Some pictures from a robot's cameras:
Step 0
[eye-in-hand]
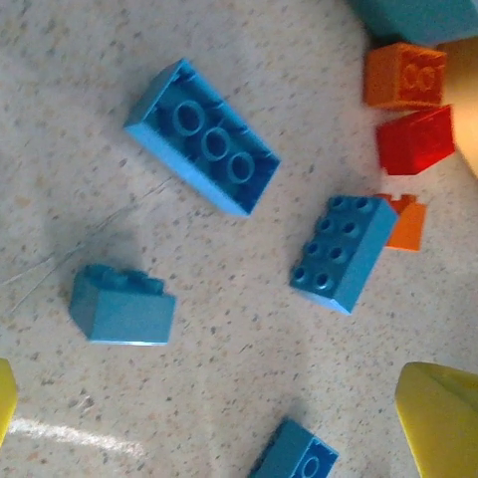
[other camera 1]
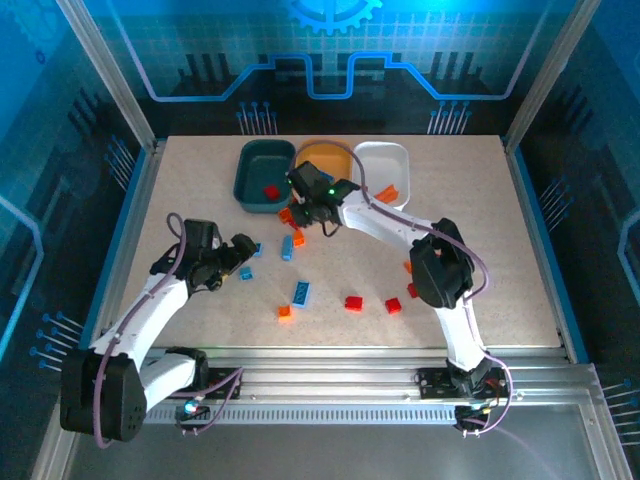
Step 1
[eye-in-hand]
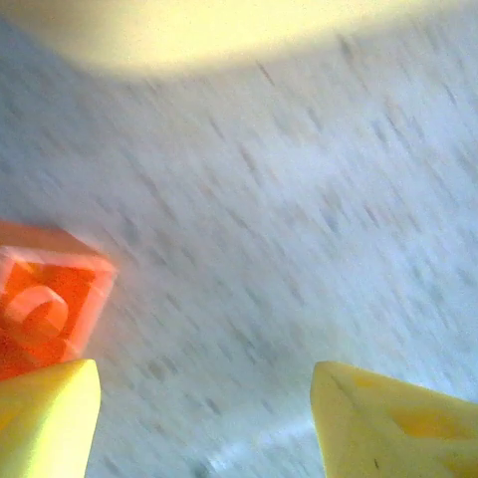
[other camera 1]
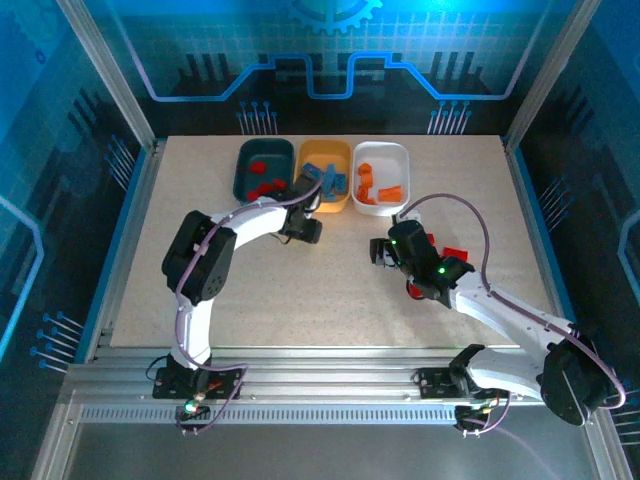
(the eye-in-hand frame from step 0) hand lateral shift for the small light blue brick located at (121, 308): 30mm to the left
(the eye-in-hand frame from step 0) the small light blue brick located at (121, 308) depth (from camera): 138mm
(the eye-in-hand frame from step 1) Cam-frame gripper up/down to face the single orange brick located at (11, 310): up
